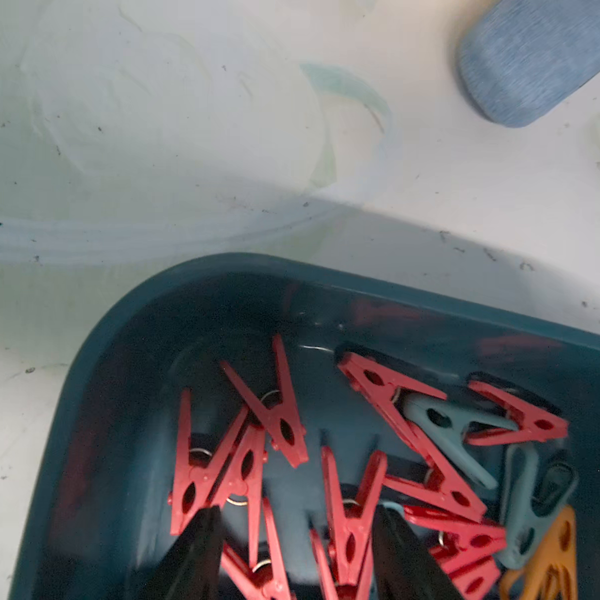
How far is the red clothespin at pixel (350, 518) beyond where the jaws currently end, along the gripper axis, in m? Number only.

0.038

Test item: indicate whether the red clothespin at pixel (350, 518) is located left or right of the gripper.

right

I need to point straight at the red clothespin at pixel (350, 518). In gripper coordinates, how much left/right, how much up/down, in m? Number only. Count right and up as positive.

(0.025, -0.059)

